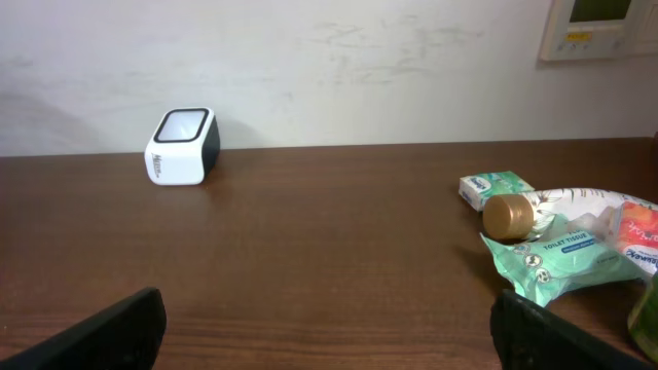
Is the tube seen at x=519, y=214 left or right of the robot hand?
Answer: right
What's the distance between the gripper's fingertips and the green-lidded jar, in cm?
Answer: Looks like 29.7 cm.
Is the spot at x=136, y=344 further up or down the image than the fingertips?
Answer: The spot at x=136, y=344 is further down in the image.
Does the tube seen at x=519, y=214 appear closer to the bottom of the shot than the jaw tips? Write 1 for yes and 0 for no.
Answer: 0.
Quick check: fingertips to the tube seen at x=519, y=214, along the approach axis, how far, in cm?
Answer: Looks like 22.3 cm.
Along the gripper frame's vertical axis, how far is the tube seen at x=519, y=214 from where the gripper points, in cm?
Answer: The TCP, moving up or down in the end effector's frame to center on the tube seen at x=519, y=214, needs to go 9.7 cm down.
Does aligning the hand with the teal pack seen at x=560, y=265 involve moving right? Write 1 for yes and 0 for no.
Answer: 1
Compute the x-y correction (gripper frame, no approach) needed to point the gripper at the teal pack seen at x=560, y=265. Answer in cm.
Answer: The gripper should go 19.6 cm right and 10.7 cm down.
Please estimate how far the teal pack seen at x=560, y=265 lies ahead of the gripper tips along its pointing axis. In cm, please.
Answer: Close to 15.4 cm.
